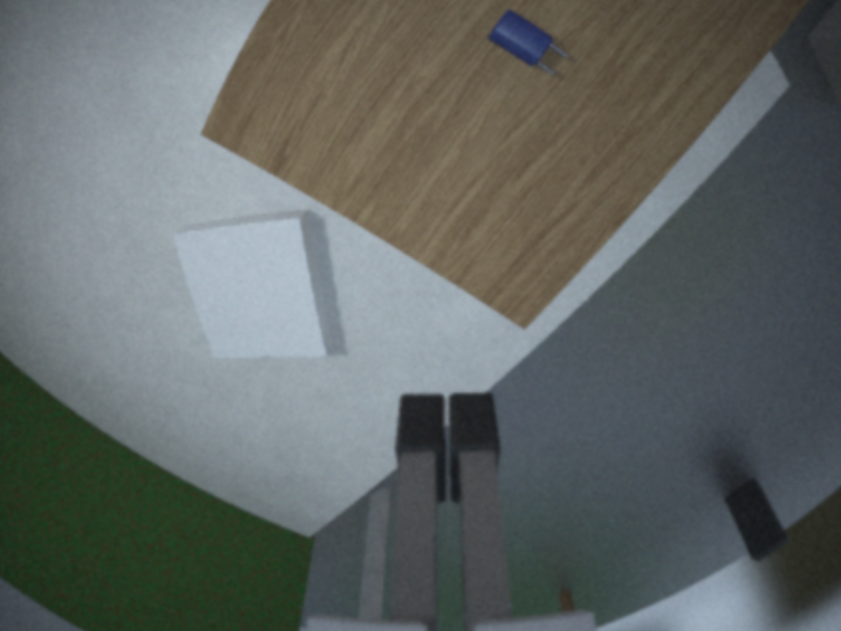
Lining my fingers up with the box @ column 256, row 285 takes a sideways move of 6.9 inches left.
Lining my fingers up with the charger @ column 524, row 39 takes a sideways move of 2.4 inches right.
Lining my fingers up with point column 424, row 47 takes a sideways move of 0.5 inches left.
